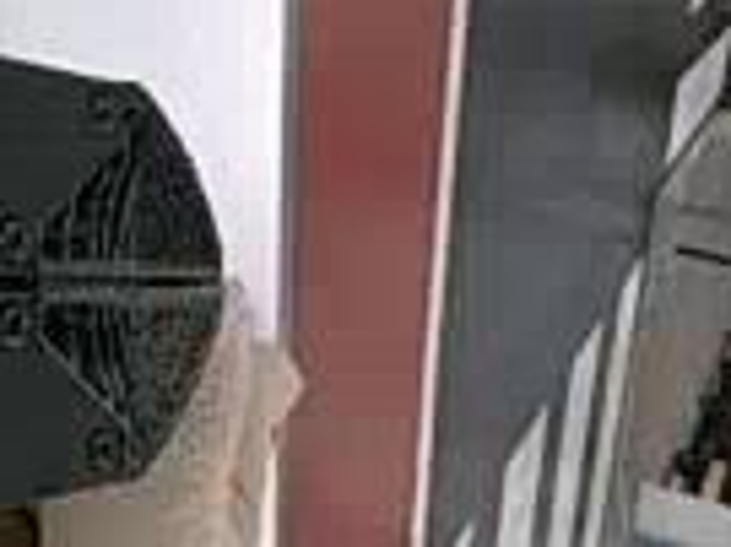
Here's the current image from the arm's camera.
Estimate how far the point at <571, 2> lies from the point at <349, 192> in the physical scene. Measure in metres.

Approximately 1.81 metres.

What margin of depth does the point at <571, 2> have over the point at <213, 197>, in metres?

Approximately 3.63 metres.

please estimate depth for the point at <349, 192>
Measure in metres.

Approximately 2.79 metres.

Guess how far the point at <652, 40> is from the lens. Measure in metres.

Approximately 5.64 metres.

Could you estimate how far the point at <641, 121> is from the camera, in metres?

Approximately 5.89 metres.

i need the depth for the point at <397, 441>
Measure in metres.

Approximately 3.52 metres.

